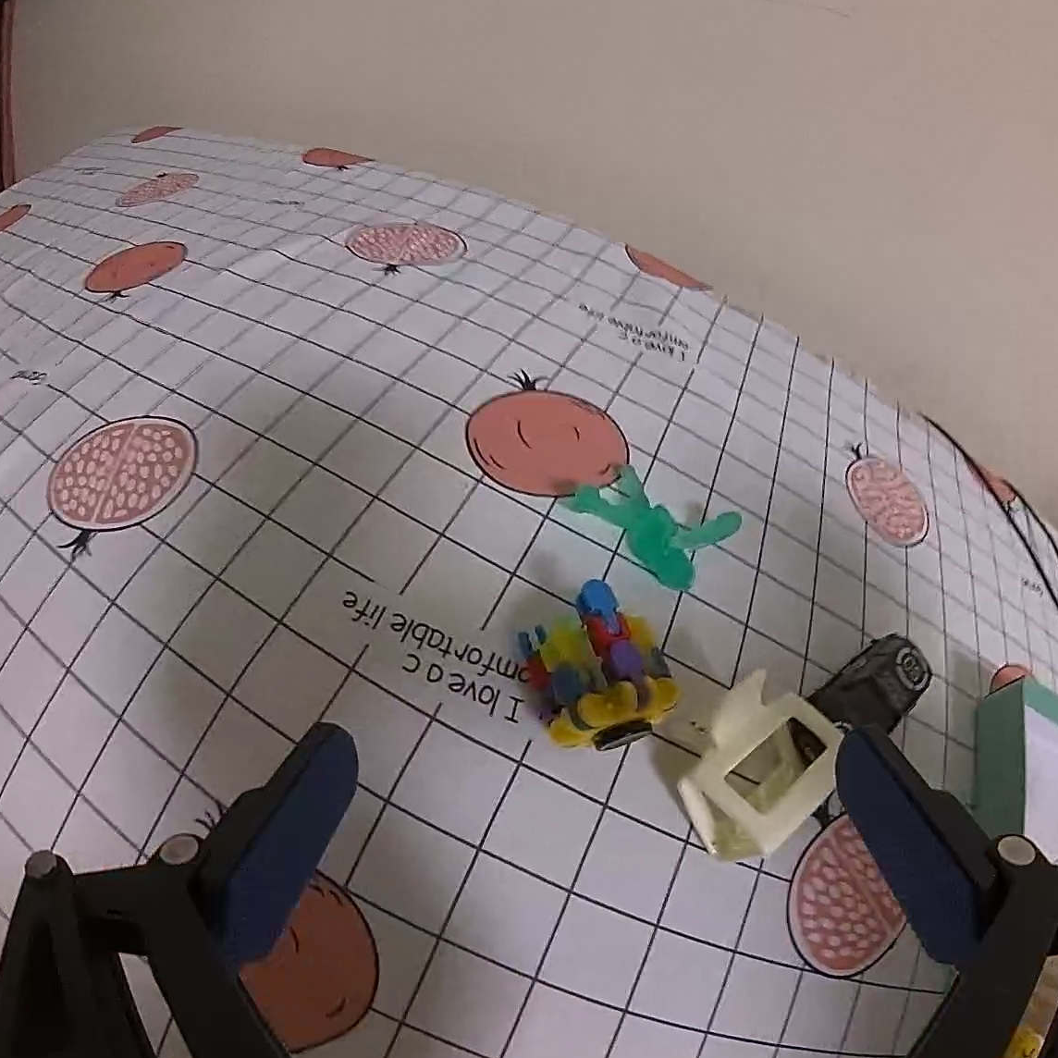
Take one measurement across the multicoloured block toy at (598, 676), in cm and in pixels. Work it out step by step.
Actual size ≈ 3.7 cm
Endpoints: (573, 622), (628, 742)
Size in pixels = √((628 - 573)² + (742 - 622)²) = 132 px
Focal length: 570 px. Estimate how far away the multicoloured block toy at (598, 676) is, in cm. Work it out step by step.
Distance = focal length × actual size / size in pixels = 570 × 3.7 / 132 = 16.0 cm
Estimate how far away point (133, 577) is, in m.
0.149
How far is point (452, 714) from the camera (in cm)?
16.5
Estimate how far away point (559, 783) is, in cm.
16.4
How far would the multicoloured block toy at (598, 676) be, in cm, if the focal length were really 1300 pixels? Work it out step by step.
Distance = focal length × actual size / size in pixels = 1300 × 3.7 / 132 = 36.4 cm
